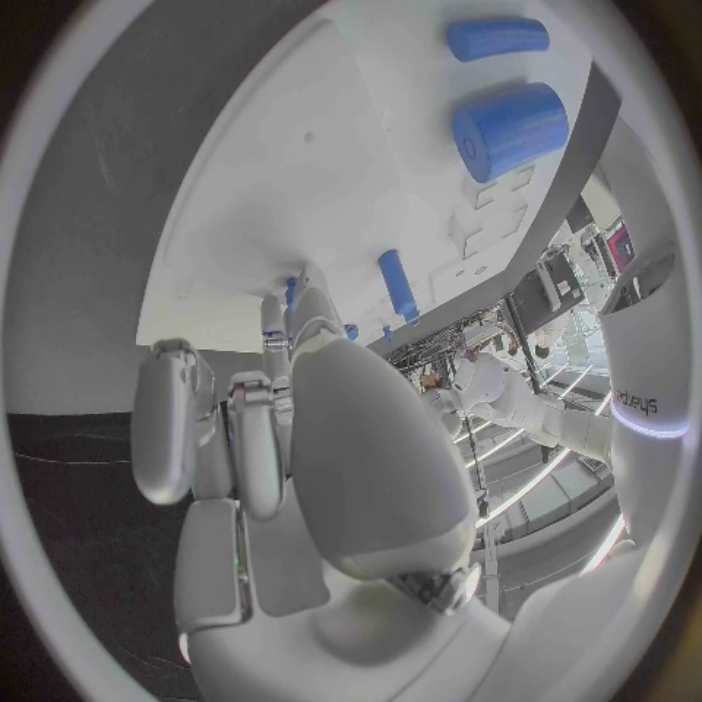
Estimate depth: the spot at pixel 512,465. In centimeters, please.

About 300.8 centimeters

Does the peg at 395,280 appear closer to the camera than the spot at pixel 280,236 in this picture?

Nope

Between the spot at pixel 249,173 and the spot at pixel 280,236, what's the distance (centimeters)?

About 3.9 centimeters

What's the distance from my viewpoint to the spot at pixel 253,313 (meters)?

About 0.168 meters

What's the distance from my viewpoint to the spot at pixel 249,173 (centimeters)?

About 6.5 centimeters

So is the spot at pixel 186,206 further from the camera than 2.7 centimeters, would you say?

Yep

